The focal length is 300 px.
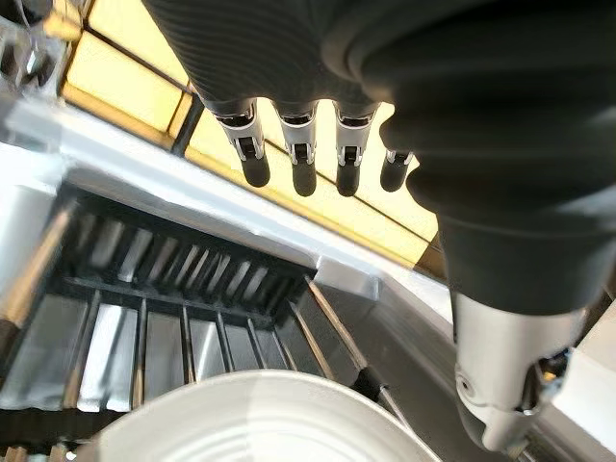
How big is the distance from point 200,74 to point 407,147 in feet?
0.196

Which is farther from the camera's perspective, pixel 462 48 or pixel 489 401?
pixel 489 401

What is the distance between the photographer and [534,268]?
0.054 m

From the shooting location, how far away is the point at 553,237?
0.167 ft

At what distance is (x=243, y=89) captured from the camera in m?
0.086

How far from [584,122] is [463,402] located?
70 millimetres

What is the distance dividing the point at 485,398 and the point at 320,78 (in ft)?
0.296

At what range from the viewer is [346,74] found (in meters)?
0.065

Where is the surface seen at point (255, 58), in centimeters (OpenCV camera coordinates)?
(-1.4, -4.5, 7.2)

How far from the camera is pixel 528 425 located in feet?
0.247

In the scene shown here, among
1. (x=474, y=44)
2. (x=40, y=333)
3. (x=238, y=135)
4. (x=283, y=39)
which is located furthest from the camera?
(x=40, y=333)

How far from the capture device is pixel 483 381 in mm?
72

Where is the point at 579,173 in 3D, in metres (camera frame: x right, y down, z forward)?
(0.041, -0.012, 0.047)

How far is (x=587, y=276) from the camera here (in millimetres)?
54

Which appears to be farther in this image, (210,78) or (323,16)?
(210,78)

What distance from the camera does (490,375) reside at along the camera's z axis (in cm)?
7.0
